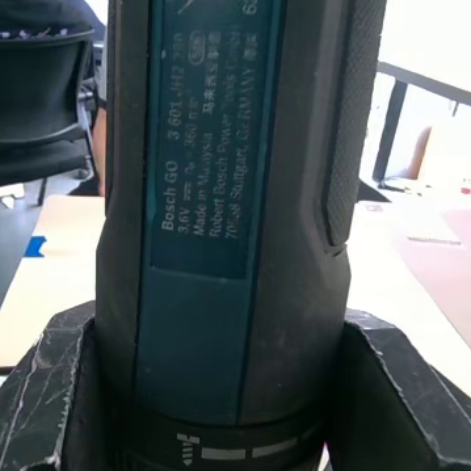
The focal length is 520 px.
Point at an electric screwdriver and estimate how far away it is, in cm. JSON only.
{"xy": [242, 76], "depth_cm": 5.9}
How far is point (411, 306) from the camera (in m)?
0.473
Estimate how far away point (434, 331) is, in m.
0.439
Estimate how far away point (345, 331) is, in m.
0.077
